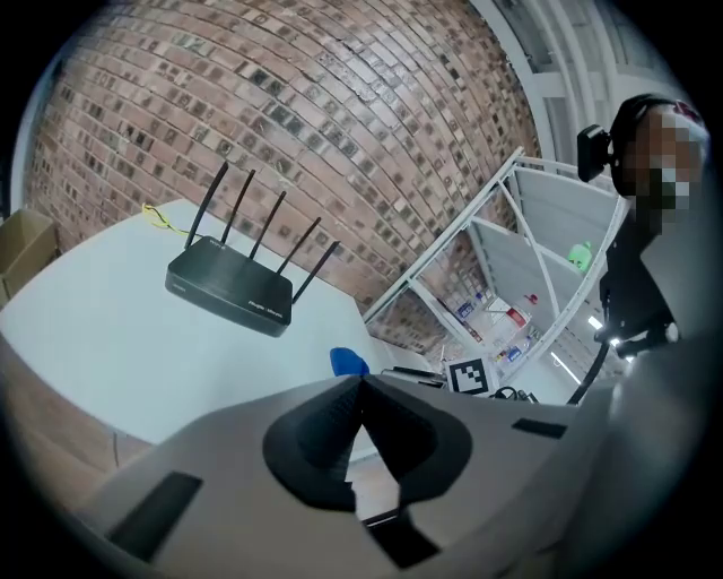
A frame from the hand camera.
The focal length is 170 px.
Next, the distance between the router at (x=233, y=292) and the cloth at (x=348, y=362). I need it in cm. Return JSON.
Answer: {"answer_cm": 29.1}
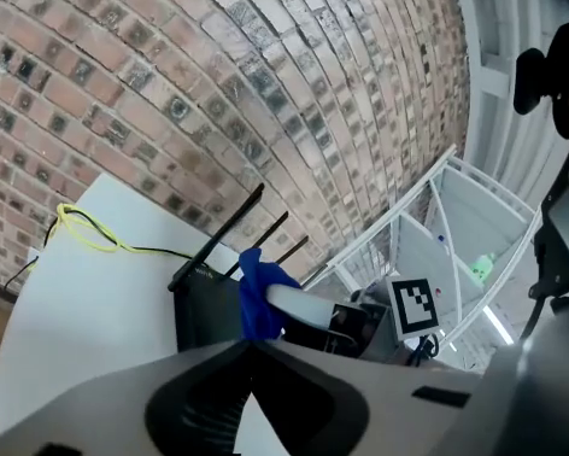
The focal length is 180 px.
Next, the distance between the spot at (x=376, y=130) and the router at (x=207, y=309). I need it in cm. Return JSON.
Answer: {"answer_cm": 77.0}
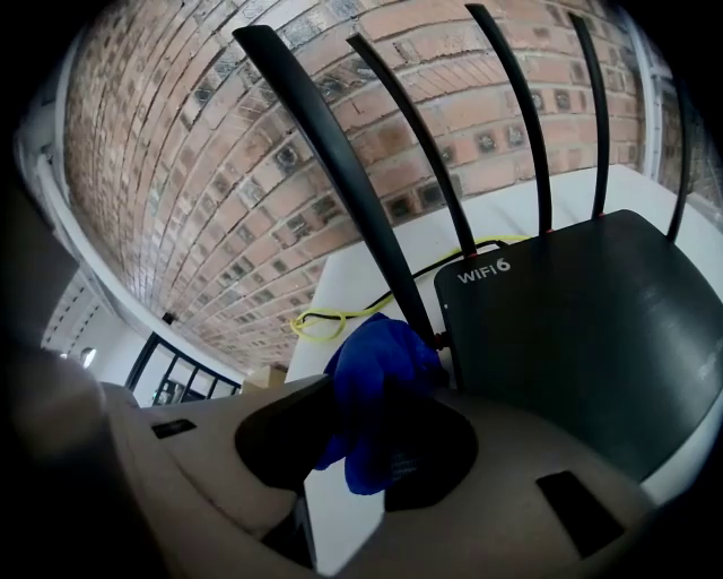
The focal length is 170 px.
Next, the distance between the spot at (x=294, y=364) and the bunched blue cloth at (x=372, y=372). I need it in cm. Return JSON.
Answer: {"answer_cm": 16.7}
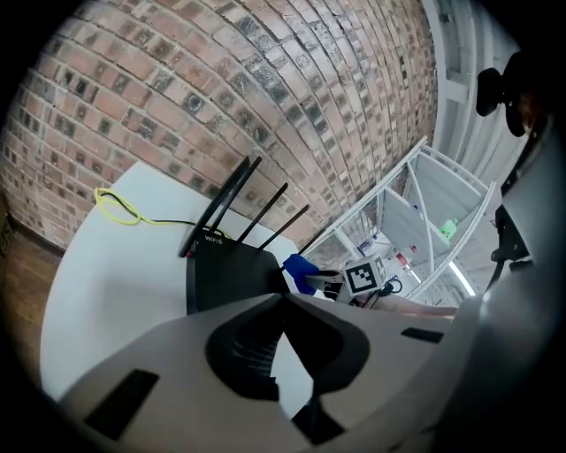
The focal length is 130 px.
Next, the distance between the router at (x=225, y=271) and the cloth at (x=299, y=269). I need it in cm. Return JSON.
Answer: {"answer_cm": 20.4}
